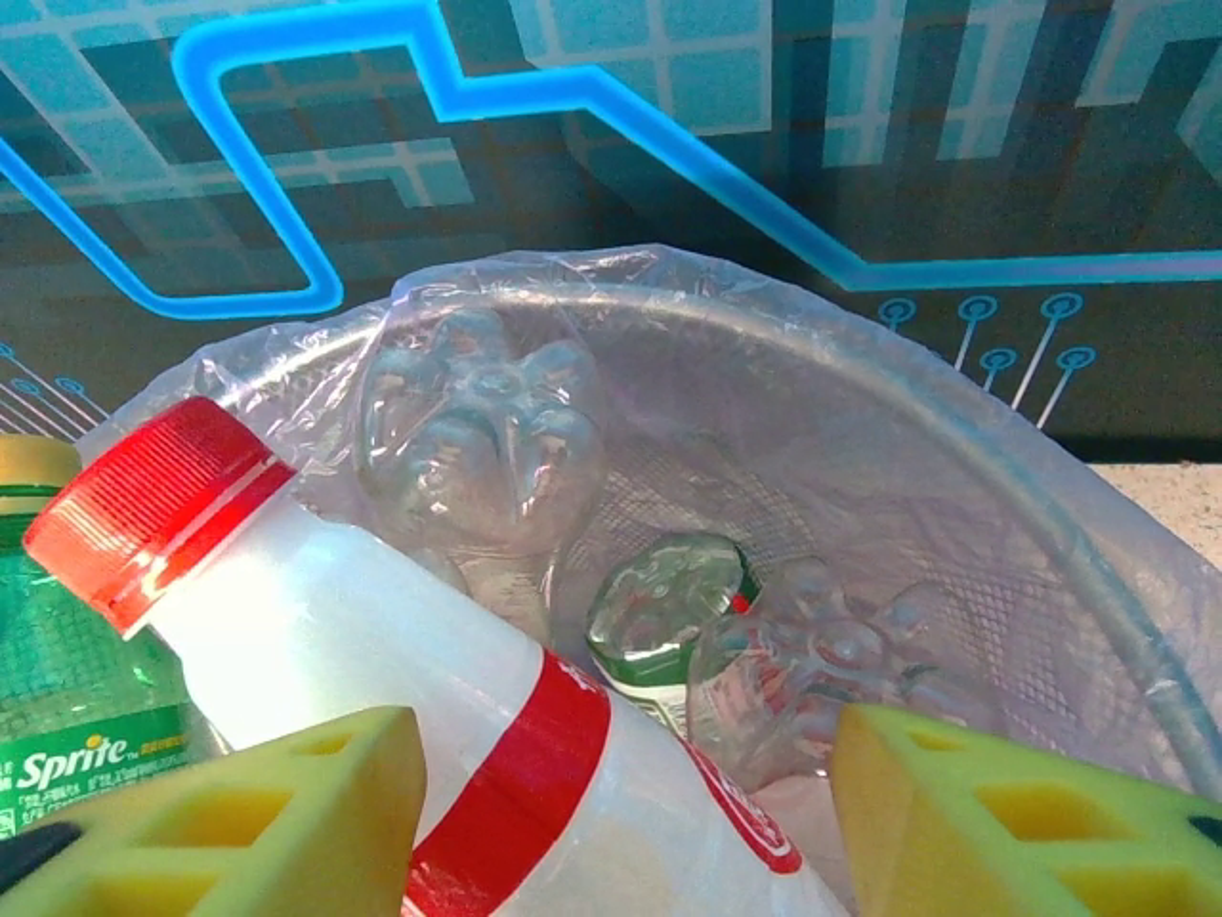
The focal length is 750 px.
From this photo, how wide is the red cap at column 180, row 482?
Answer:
Probably around 1.8 centimeters.
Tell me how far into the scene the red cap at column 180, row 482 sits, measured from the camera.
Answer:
The depth is 9.4 centimeters.
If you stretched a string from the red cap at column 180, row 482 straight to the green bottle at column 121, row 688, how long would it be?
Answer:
Somewhere around 8.7 centimeters.
